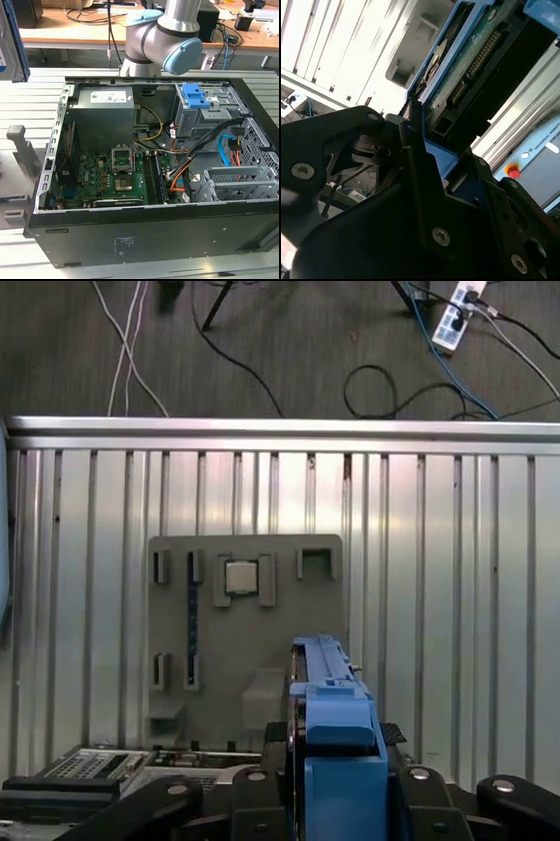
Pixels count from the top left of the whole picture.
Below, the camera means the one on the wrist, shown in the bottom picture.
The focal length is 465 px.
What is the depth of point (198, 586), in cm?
49.2
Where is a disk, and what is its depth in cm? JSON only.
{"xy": [337, 724], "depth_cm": 12.5}
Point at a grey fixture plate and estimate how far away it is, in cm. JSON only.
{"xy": [242, 630], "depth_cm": 49.0}
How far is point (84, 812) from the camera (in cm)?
34.4
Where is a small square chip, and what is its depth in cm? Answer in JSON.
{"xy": [241, 577], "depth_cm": 48.4}
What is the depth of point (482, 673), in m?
0.496
